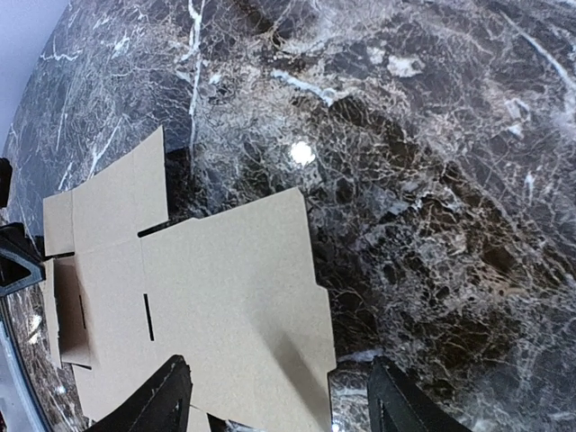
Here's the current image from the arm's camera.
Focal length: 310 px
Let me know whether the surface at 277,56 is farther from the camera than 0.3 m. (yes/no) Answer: no
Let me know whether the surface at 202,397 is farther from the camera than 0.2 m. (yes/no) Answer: no
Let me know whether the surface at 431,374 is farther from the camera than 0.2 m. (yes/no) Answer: no
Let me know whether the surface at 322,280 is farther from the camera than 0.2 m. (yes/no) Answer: no
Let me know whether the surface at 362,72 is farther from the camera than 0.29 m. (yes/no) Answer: no
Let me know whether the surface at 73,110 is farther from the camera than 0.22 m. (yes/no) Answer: yes
